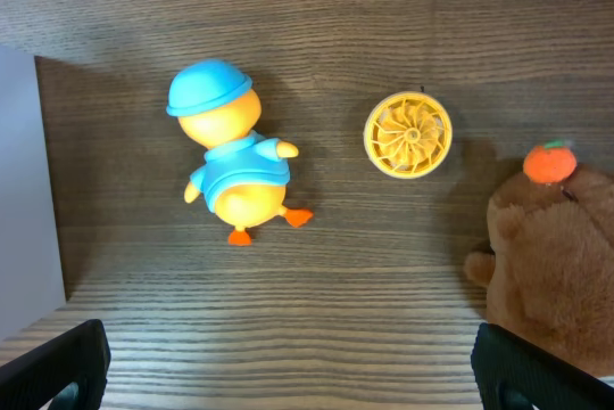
With zero at the image's left edge, would a horizontal ruler reading at the brown plush toy located at (567, 273) exceed one at the yellow disc located at (408, 131)?
yes
Measuring the brown plush toy located at (567, 273)'s sideways offset from the gripper along the camera's right-to-left axis, is it positive or negative?
negative
Is the horizontal gap from the yellow disc located at (408, 131) to the left edge bigger than half the image width?
yes
Ranking the objects by how close they appear to the image's bottom edge, closest first, does the yellow disc located at (408, 131) rank above the brown plush toy located at (567, 273)?
no
